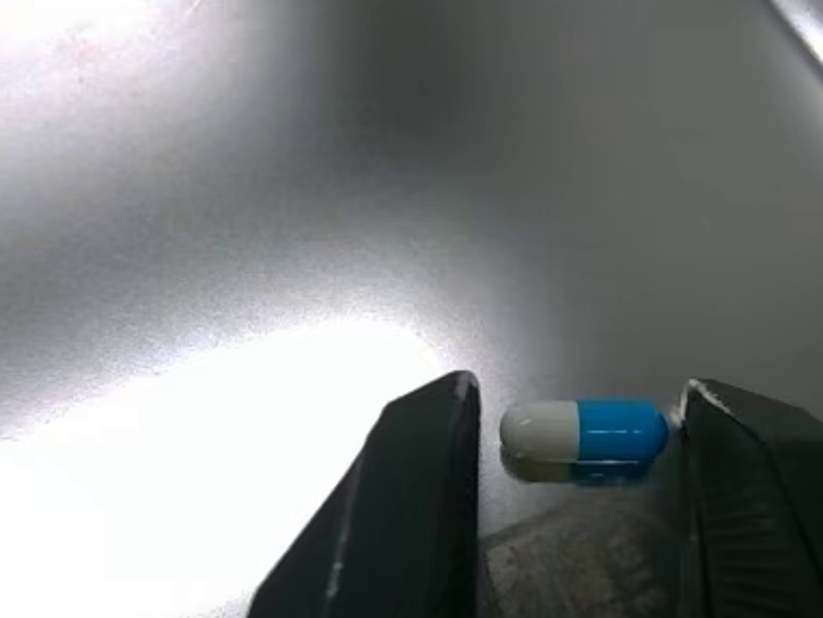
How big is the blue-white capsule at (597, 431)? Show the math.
Actual span ≈ 2.0 cm
Edge pixels: (500, 431), (666, 431)
Span in the image = 666 - 500 = 166 px
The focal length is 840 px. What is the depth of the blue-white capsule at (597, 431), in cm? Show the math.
Distance = focal length * actual span / span in the image = 840 * 2.0 / 166 = 10.1 cm
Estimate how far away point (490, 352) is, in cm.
10.6
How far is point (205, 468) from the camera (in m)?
0.10
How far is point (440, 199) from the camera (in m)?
0.12
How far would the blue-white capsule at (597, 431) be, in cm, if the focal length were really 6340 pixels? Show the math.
Distance = focal length * actual span / span in the image = 6340 * 2.0 / 166 = 76.4 cm
